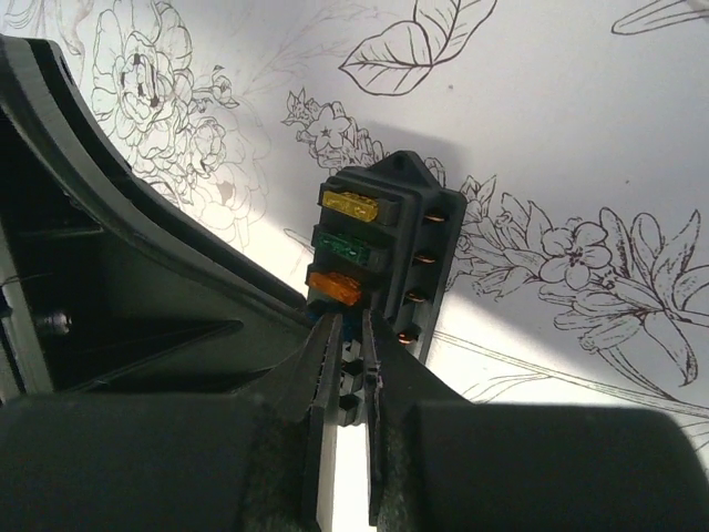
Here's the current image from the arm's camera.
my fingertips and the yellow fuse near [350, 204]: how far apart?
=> 1.6 in
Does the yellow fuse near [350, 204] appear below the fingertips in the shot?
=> no
